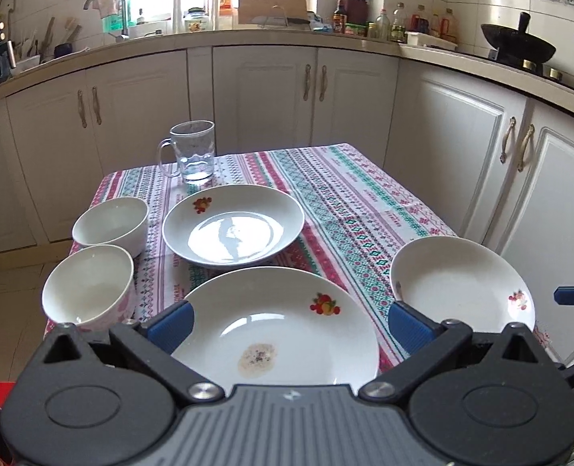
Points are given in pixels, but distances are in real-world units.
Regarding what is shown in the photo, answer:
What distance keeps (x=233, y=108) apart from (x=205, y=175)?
608 mm

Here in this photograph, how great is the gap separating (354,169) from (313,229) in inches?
8.95

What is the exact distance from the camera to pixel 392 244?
1.273ft

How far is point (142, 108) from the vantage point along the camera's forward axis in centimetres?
90.3

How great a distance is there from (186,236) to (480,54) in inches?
61.74

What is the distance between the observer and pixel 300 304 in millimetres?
291

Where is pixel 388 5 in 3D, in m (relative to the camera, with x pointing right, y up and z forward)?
(0.490, 1.114, 1.080)

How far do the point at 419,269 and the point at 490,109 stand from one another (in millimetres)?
720

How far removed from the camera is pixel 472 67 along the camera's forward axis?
0.673 metres

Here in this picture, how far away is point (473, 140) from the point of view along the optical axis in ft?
2.626

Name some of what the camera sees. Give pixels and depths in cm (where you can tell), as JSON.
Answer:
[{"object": "glass mug", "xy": [193, 152]}, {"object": "large stained plate", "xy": [275, 332], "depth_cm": 27.0}, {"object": "red-green striped tablecloth", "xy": [358, 207], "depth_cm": 46.2}]

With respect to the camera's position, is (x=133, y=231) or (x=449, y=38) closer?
(x=133, y=231)

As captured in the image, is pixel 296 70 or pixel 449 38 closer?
pixel 296 70

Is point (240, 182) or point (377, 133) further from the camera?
point (377, 133)

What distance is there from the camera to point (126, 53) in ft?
2.436

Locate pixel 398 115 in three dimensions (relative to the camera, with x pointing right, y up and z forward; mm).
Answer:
(483, 509, 1165)

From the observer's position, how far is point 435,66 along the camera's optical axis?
0.868 metres

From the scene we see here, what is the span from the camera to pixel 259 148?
3.737 ft
